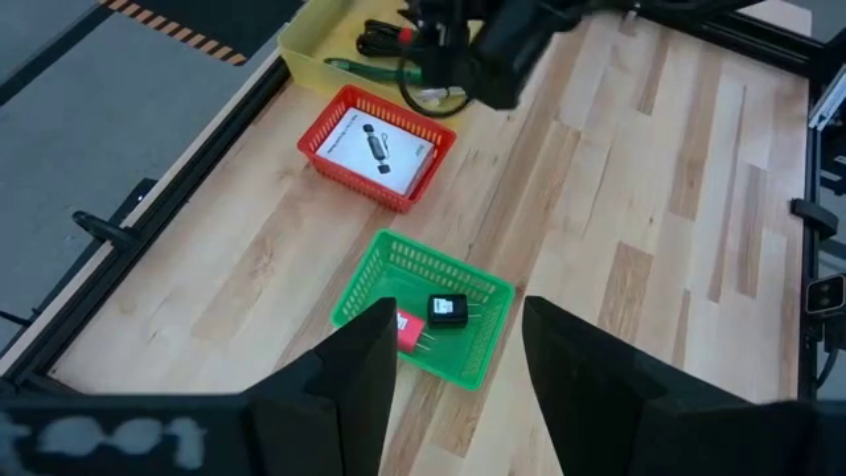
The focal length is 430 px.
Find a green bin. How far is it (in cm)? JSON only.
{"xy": [406, 271], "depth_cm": 48.3}
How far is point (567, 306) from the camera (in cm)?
49.1
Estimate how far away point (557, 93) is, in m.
0.631
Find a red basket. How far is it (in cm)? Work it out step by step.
Location: (353, 98)
Edge pixels: (318, 118), (432, 175)
Apparent size = √((432 − 318)² + (175 − 118)²) = 127 px
Physical size ≈ 15.0 cm
Depth = focal length × physical size ÷ apparent size = 430 × 15.0 ÷ 127 = 50.8 cm
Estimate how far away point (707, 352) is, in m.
0.484
